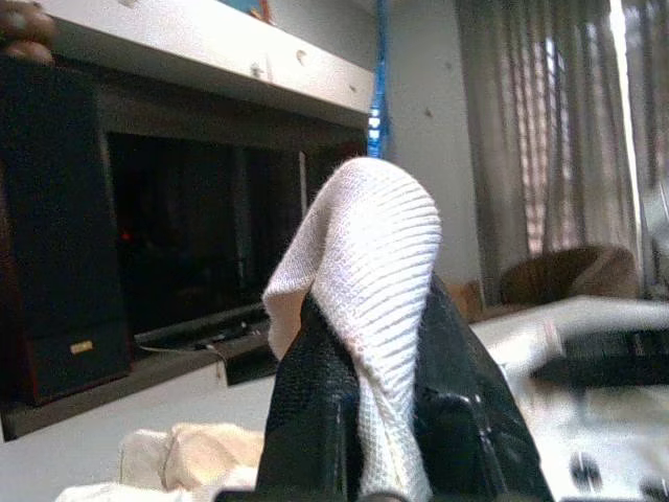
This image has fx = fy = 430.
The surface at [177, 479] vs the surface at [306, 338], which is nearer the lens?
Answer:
The surface at [306, 338].
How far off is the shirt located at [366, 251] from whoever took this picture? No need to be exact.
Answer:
65 millimetres.
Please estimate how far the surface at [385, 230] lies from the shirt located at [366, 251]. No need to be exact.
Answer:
5 millimetres.
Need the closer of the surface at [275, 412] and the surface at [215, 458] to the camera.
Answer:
The surface at [275, 412].
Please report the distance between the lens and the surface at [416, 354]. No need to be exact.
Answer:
62 millimetres.
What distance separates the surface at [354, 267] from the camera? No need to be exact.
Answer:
64 millimetres.
